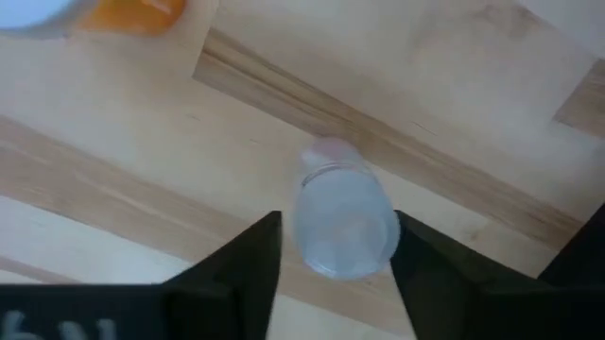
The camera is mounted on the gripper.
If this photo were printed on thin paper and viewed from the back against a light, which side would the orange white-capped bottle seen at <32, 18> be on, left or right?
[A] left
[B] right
B
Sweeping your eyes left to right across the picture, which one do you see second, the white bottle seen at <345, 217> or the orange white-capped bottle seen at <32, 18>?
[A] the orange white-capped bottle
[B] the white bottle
B
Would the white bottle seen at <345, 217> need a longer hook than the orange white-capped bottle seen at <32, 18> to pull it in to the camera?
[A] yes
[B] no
A
